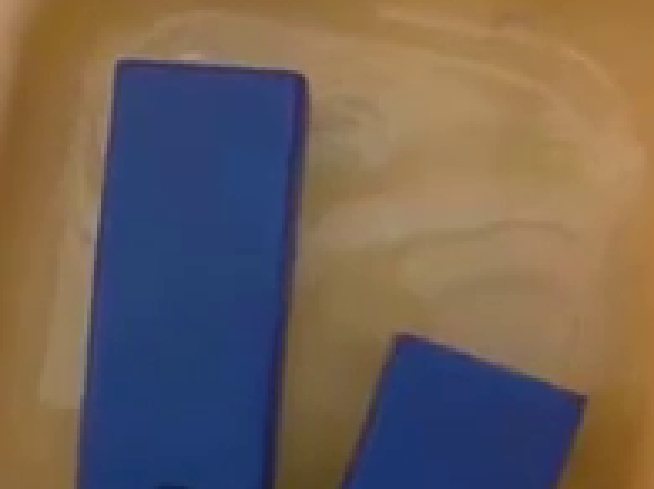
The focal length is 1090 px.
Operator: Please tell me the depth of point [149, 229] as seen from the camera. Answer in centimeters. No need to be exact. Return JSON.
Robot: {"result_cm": 13}
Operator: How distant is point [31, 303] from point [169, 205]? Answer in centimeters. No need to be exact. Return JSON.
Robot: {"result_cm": 3}
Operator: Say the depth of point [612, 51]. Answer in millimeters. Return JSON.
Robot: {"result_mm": 155}
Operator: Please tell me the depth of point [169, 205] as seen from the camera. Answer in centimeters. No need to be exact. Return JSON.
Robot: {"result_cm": 13}
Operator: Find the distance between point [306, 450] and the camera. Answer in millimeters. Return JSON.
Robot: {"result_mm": 152}
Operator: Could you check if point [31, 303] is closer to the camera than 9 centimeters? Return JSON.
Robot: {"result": false}
